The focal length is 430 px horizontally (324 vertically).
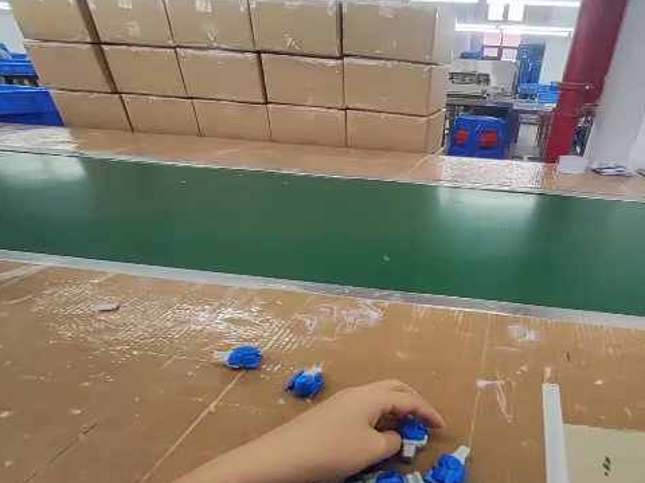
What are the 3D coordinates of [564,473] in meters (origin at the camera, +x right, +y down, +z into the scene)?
(0.175, 0.229, 0.275)

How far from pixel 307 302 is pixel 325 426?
0.944ft

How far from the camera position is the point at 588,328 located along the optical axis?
1.407 feet

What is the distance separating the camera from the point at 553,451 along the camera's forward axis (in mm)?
293

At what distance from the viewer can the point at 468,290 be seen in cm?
129.7

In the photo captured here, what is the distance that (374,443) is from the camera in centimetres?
26.7

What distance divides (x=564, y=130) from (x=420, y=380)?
1882 mm

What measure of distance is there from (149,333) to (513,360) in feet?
1.281

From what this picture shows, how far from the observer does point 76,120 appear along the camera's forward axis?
7.735ft

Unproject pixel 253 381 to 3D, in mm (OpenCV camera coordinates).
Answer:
(-58, 174, 430)

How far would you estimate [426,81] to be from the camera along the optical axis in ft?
4.681

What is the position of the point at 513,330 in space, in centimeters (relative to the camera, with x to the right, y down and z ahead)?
(21.2, 13.3, 44.2)

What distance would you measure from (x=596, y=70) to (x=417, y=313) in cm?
186.6

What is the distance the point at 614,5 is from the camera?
4.754ft

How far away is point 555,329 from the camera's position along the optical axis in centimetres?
43.2

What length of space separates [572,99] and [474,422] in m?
1.945

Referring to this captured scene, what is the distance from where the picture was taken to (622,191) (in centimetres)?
100.6
